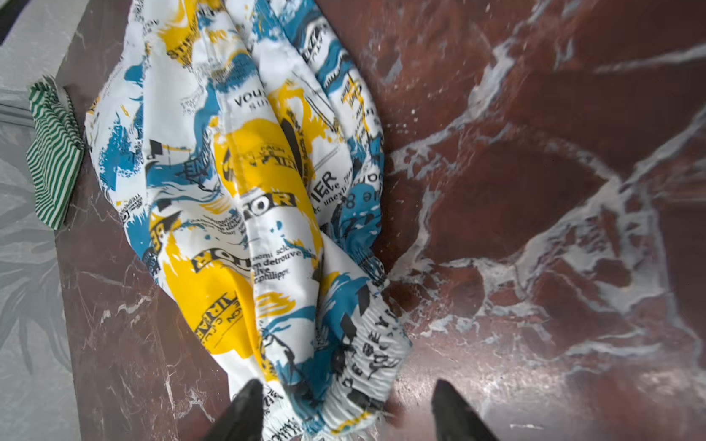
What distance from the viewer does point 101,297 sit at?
0.462 meters

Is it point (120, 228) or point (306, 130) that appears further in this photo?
point (120, 228)

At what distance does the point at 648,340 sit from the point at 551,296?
0.127ft

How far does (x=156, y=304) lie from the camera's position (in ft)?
1.195

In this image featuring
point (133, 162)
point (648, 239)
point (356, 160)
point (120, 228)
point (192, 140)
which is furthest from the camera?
point (120, 228)

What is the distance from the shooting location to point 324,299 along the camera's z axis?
0.151m

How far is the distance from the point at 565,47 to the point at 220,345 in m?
0.237

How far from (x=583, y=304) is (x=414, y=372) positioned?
0.333 feet

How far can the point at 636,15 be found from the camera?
0.134 metres

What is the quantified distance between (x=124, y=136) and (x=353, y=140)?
295 mm

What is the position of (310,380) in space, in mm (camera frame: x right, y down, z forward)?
(-20, 70, 130)

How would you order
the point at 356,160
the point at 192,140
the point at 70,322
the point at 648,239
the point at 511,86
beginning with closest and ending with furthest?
the point at 648,239 → the point at 511,86 → the point at 356,160 → the point at 192,140 → the point at 70,322

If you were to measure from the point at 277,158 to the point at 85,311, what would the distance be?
0.583 metres

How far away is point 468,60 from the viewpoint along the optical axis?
170 millimetres

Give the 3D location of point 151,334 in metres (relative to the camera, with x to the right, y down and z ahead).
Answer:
(-0.273, 0.145, 0.373)

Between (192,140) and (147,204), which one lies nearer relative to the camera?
(147,204)

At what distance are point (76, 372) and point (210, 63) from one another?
658 mm

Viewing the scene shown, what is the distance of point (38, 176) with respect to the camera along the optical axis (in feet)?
1.814

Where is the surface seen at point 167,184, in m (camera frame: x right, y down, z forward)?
(-0.140, -0.025, 0.212)

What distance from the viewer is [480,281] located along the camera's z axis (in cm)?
16.7

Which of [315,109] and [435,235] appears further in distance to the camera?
[315,109]

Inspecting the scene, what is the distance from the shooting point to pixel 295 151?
0.205 m

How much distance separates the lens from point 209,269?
16.8 cm
